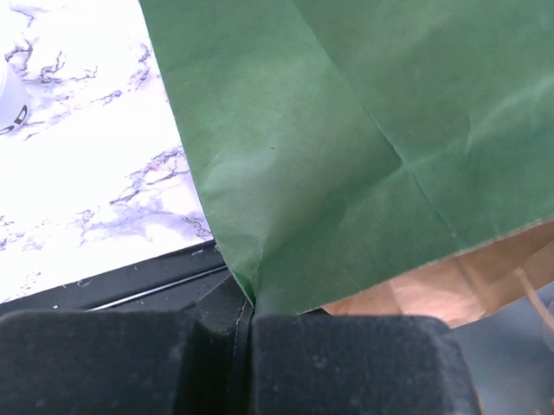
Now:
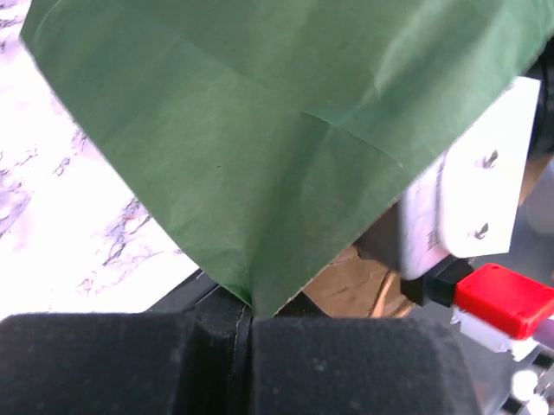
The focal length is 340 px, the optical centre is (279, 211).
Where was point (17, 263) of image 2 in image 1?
[32, 168]
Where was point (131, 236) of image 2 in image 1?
[147, 186]
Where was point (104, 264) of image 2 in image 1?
[111, 203]
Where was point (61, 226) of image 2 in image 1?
[87, 150]
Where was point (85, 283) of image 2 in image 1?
[85, 213]
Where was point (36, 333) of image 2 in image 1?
on the gripper
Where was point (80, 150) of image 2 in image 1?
[134, 88]
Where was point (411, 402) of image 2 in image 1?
on the gripper
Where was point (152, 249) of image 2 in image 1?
[162, 207]
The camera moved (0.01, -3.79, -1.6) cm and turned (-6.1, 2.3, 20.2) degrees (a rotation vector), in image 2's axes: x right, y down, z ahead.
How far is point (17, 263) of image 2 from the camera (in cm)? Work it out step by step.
Match in image 1: (32, 168)
Lens distortion: small
Corrected for the turn = (32, 168) rotated by (6.1, -2.3, -20.2) degrees = (3, 224)
Disparity in y = 224 - 263 = -39 px
Pixels from centre = 224 - 211 = 13 px
Depth = (focal length * move down - pixels from centre * move ahead) / disparity = (340 * (-3.79) - 13 * (-1.6)) / (-39) = (-1288.6 - (-20.8)) / (-39) = -1267.8 / (-39) = 32.5 cm
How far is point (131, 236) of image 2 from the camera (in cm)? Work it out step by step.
Match in image 1: (147, 186)
Lens distortion: small
Corrected for the turn = (147, 186) rotated by (6.1, -2.3, -20.2) degrees = (123, 200)
Disparity in y = 200 - 236 = -36 px
Pixels from centre = 200 - 211 = -11 px
Depth = (focal length * move down - pixels from centre * move ahead) / disparity = (340 * (-3.79) - (-11) * (-1.6)) / (-36) = (-1288.6 - 17.6) / (-36) = -1306.2 / (-36) = 36.3 cm
